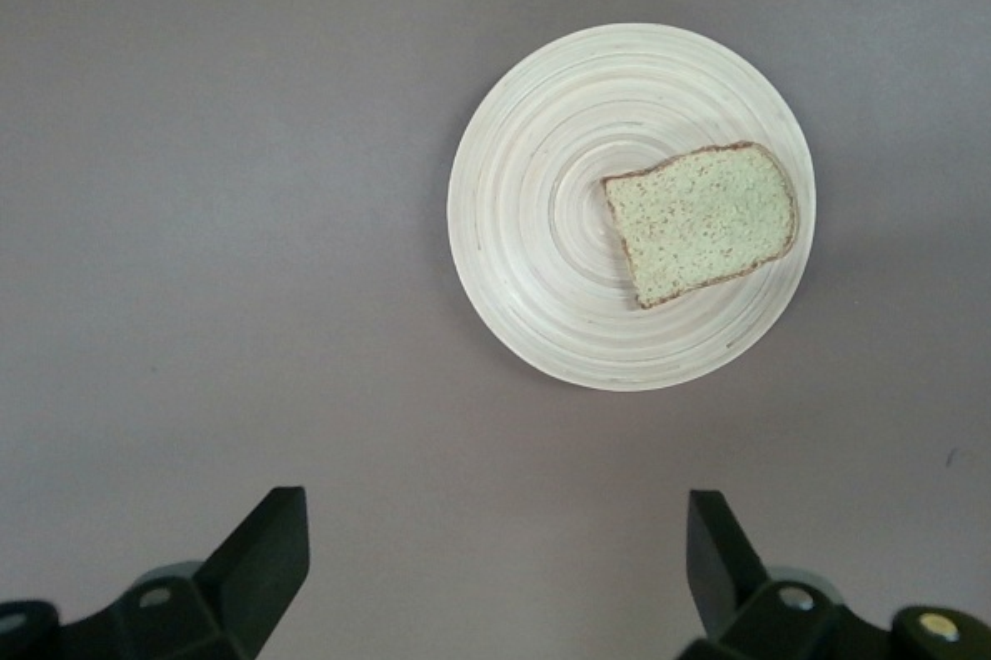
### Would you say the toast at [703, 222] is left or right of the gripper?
right

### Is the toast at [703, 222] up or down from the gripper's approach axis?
For pointing at the toast at [703, 222], the required vertical shift in the gripper's frame is up.

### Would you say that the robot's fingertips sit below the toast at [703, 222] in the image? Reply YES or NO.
YES.

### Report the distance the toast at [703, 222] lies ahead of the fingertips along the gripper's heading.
About 38.0 centimetres along the axis.

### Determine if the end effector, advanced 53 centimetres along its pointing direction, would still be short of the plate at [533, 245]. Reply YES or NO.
NO.

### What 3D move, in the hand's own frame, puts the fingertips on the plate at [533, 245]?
Move the gripper 0.6 centimetres right, 6.0 centimetres up and 40.4 centimetres forward.

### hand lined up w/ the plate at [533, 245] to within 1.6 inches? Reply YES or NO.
NO.

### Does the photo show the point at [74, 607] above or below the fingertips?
The point at [74, 607] appears below the fingertips in the photo.

